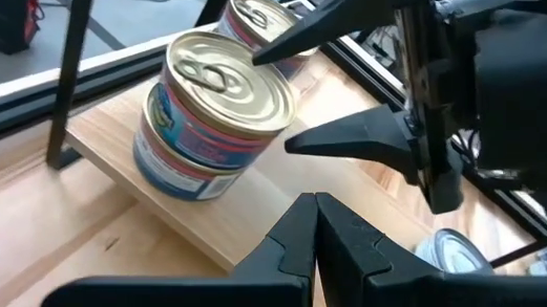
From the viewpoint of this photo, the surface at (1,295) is 19.4 centimetres away.
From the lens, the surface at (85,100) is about 29.3 centimetres away.
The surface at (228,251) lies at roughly 23.1 centimetres from the camera.
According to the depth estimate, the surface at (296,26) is 17.5 centimetres from the camera.
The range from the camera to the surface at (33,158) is 24.8 centimetres.
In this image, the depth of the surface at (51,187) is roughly 24.3 centimetres.
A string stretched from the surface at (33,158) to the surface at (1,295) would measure 9.6 centimetres.
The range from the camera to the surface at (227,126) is 19.0 centimetres.
